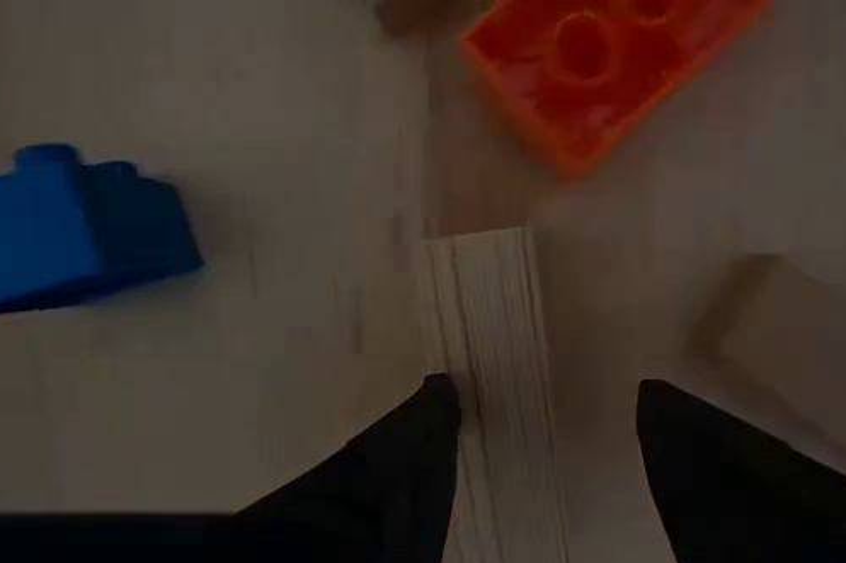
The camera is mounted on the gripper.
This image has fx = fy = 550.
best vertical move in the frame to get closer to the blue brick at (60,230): up
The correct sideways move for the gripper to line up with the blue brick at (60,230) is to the left.
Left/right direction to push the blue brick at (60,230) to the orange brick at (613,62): right.
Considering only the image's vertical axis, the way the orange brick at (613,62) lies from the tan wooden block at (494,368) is up.
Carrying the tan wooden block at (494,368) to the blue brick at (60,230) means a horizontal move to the left in the frame.
